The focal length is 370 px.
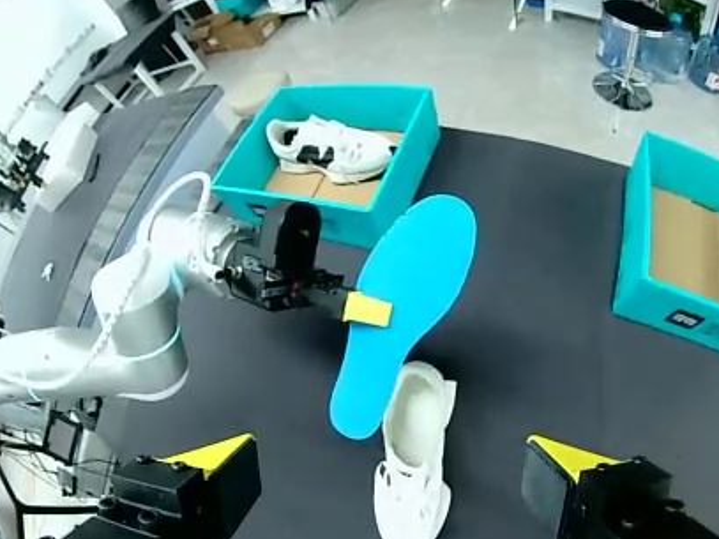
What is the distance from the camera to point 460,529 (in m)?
0.437

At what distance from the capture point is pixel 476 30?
2.151 meters

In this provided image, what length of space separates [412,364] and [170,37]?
12.274 ft

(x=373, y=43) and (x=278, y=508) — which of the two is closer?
(x=278, y=508)

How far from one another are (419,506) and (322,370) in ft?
0.945

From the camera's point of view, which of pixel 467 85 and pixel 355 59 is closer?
pixel 467 85

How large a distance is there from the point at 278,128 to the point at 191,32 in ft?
11.603

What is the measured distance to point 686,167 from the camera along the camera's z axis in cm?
45.8

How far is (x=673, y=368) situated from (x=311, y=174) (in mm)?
808

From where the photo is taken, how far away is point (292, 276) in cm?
36.0

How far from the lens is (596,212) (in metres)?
0.573

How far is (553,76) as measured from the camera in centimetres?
178.1

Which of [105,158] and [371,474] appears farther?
[105,158]

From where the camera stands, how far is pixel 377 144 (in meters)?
0.705

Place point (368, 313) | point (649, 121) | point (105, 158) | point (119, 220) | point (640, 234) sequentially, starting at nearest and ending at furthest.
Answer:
point (368, 313)
point (640, 234)
point (119, 220)
point (105, 158)
point (649, 121)

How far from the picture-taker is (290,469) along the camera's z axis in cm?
55.7

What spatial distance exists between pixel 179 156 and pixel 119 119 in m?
0.788

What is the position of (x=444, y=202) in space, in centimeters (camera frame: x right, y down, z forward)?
(7.2, -5.9, 31.1)

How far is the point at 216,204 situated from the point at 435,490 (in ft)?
2.617

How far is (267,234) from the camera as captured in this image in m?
0.357

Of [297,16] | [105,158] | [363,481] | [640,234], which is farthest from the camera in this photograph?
[297,16]

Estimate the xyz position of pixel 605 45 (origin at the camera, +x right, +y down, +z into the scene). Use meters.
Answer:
(1.416, -1.421, 1.577)

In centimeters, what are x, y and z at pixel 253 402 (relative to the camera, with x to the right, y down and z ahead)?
(-19.8, 23.7, 63.1)
